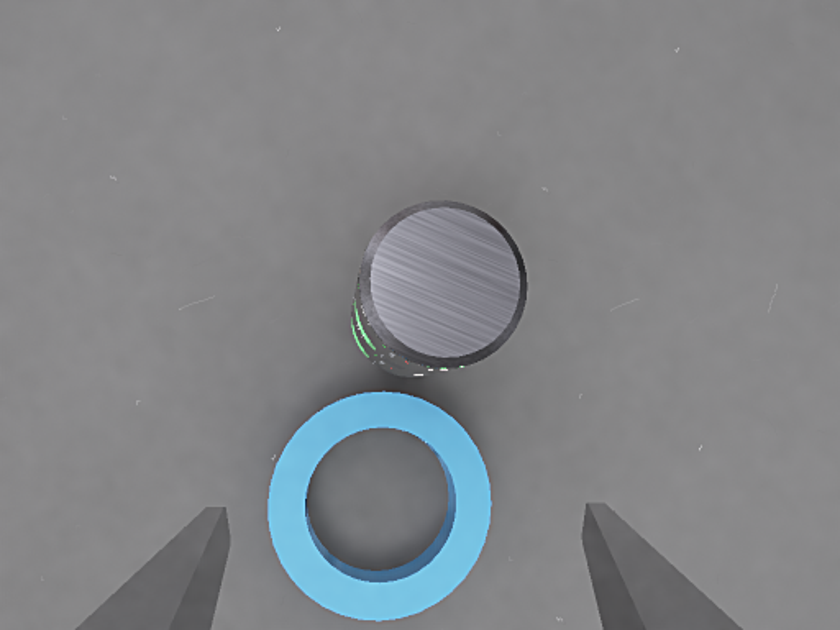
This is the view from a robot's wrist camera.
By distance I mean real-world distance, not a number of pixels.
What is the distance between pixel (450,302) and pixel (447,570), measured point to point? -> 157mm
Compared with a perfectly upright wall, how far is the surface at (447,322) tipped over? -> 90°
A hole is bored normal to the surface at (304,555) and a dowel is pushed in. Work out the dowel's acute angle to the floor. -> 90°
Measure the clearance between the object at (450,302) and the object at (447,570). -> 9mm
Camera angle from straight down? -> 10°
